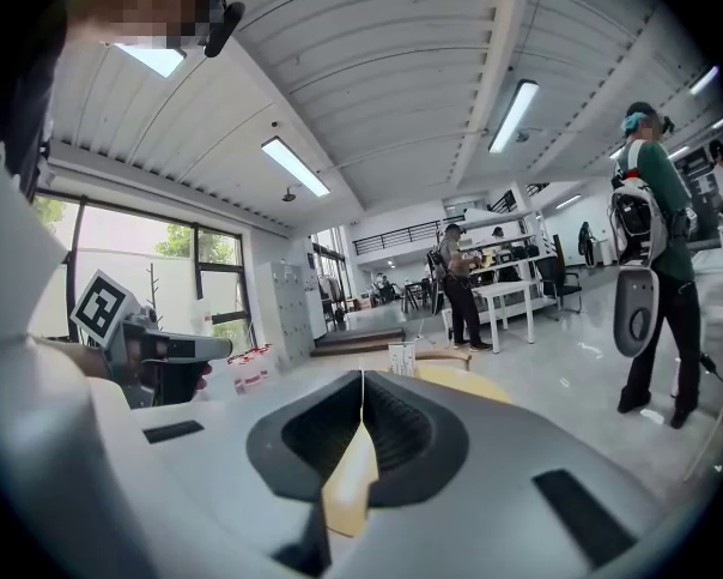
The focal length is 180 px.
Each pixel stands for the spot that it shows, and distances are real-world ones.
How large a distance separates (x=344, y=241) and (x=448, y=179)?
319.6 centimetres

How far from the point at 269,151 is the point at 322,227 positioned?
2.59 meters

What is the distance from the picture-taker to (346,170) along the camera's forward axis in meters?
2.46

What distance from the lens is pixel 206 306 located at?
1.77m

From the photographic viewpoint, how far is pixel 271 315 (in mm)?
2908

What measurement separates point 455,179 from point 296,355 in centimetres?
443.8

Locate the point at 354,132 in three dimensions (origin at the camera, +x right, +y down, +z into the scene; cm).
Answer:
(-8.1, -186.4, 172.1)

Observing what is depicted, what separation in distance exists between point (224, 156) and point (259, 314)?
2.55 meters

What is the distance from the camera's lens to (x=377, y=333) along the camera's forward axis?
347.3 cm

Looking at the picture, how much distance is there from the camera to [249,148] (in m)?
1.55

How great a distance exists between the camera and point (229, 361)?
2.08 metres

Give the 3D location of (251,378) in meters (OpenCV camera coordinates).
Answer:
(-1.468, 1.200, 2.079)

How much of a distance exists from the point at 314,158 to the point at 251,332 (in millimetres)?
3113

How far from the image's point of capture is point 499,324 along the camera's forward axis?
8.670 feet

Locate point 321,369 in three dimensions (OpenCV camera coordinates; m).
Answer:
(-0.651, 1.308, 2.769)

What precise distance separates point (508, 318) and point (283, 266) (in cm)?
427.7

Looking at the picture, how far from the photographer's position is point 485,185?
2947mm

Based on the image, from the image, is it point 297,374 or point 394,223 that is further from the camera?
point 394,223

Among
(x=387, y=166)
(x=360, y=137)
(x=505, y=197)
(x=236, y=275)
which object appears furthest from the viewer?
(x=505, y=197)

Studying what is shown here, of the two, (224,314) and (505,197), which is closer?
(224,314)

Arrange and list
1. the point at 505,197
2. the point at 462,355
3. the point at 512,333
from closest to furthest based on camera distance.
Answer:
the point at 462,355
the point at 512,333
the point at 505,197

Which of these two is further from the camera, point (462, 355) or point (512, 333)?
point (512, 333)

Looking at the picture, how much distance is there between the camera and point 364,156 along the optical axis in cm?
211.0
